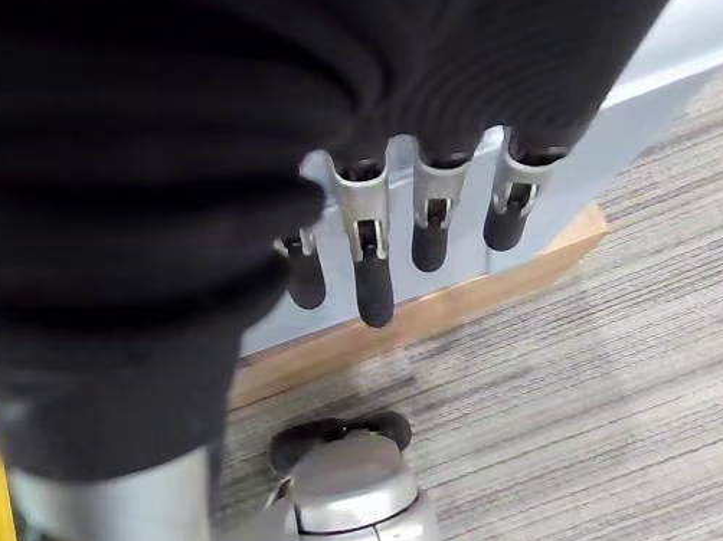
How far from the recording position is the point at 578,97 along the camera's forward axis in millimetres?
86

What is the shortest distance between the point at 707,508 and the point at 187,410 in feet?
2.227

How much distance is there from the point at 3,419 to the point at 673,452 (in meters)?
0.674

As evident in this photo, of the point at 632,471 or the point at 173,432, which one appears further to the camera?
the point at 632,471

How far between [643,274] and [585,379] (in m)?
0.157

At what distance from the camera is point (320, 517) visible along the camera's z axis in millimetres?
264

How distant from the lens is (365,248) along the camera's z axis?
161 mm

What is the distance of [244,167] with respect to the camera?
0.061 metres

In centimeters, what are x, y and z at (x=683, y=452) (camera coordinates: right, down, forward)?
(38.9, 22.0, 54.0)

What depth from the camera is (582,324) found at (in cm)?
58.4

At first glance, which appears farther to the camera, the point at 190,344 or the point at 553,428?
the point at 553,428

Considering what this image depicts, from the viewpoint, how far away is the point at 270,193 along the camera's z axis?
0.217ft

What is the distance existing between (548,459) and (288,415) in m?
0.329

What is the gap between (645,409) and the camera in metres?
0.556

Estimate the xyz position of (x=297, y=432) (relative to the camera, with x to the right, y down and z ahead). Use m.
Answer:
(-0.080, 0.201, 0.551)

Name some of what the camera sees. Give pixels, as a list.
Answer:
- floor (671, 367)

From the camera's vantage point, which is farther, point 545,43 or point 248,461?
point 248,461

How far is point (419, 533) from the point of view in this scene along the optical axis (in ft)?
0.916
